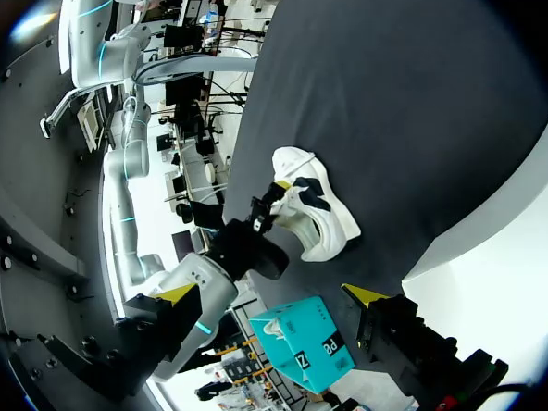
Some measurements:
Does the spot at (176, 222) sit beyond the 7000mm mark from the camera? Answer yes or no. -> No.
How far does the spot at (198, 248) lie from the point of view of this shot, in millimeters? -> 3122mm.
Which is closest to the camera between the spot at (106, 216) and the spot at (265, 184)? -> The spot at (265, 184).
